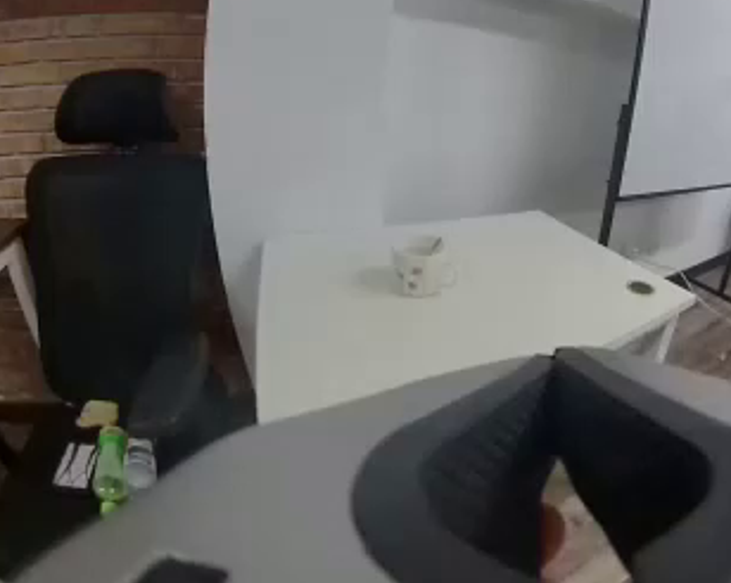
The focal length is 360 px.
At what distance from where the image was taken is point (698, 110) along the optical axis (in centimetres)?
76.5

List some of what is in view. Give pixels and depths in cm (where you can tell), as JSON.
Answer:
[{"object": "white table", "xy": [494, 309], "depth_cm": 59.9}, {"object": "whiteboard", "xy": [696, 117], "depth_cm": 77.9}, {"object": "green bottle", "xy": [110, 465]}, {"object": "black office chair", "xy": [115, 273]}, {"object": "small white cup", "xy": [423, 268], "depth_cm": 61.3}]

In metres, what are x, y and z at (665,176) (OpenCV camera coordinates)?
(1.003, -0.354, 0.881)

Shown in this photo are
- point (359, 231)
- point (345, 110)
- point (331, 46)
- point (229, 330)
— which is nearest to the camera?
point (331, 46)

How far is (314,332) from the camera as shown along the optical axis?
588mm

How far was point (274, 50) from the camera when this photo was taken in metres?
0.684

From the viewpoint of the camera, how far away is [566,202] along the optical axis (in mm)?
1207

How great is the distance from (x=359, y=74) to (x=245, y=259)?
50.3 centimetres

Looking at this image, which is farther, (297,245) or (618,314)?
(297,245)

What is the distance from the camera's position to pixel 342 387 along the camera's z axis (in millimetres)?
495

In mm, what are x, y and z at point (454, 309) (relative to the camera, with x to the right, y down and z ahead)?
(146, 34, 614)

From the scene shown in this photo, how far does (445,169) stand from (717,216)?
1990 mm

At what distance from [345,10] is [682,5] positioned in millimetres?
1047

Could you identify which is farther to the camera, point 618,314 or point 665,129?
point 665,129

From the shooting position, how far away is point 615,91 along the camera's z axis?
98.8cm

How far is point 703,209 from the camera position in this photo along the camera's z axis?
142.5 centimetres

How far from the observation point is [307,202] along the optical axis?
0.867m

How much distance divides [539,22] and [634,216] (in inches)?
40.83
